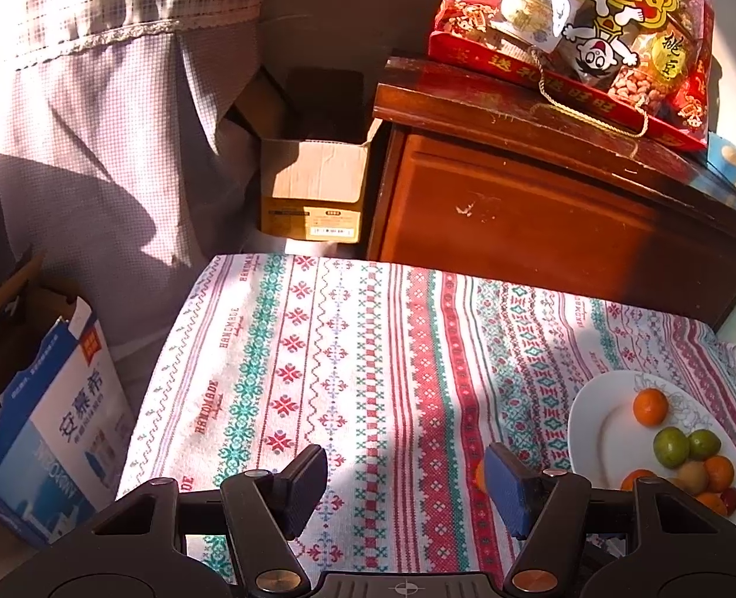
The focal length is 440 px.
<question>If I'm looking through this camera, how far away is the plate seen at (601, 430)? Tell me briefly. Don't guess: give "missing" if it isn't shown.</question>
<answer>The camera is 287 millimetres from the plate seen at (601, 430).</answer>
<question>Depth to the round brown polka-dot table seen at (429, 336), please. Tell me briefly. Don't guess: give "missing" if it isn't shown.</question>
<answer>missing</answer>
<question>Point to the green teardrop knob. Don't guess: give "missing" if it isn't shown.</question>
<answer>missing</answer>
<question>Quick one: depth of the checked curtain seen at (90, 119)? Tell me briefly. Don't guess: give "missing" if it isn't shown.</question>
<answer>It's about 355 millimetres away.</answer>
